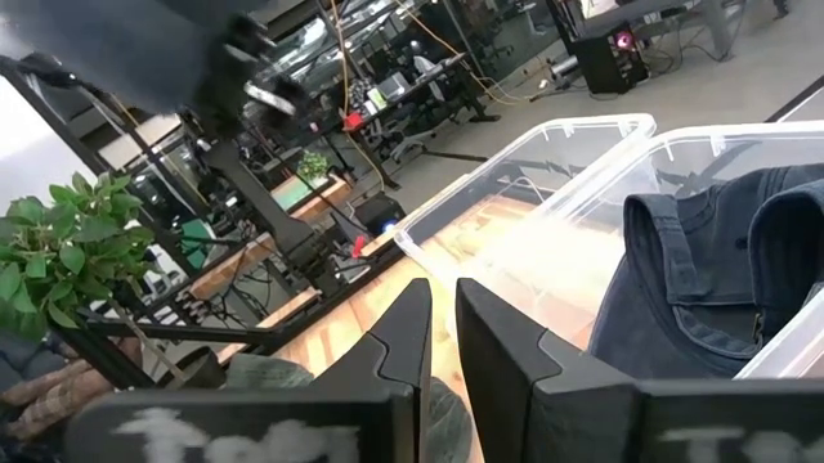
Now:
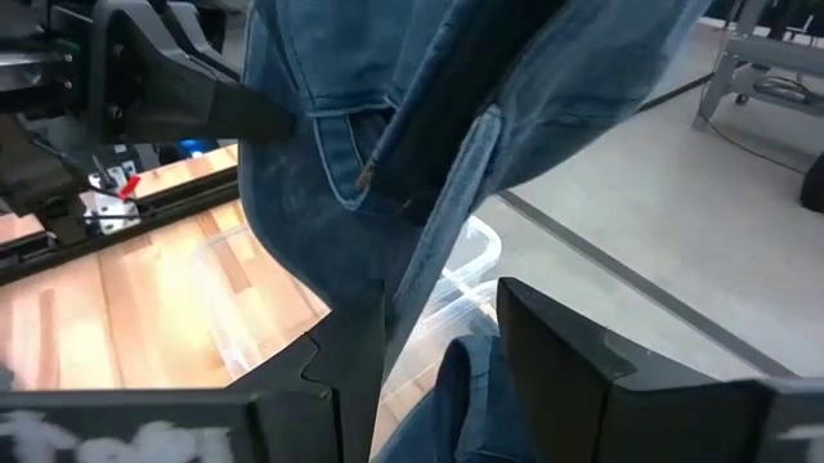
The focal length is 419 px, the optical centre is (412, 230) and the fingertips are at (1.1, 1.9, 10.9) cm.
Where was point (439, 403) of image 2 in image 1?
[636, 261]
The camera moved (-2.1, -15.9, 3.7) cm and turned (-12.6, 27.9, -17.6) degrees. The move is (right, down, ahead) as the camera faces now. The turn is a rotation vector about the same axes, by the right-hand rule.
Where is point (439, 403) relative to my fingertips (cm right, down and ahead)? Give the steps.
In image 1: (636, 261)
Lens distortion: small
With the camera's turn undone = (636, 261) rotated by (12.6, -27.9, 17.6) degrees = (412, 199)
Disparity in y = 199 - 403 = -204 px
Pixels from centre = 199 - 230 = -31 px
Depth = (focal length · move down - pixels from centre · move ahead) / disparity = (419 · (-15.9) - (-31) · 3.7) / (-204) = (-6662.1 - (-114.7)) / (-204) = -6547.4 / (-204) = 32.1 cm
Right of the camera = (x - centre x) · depth / focal length = (439 - 412) · 32.1 / 419 = 2.1 cm
Down from the camera = (y - centre y) · depth / focal length = (403 - 230) · 32.1 / 419 = 13.3 cm
Offset = (right, down, depth) - fingertips = (2.1, 13.3, 32.1) - (1.1, 1.9, 10.9) = (1.0, 11.4, 21.2) cm
Between the fingers? no
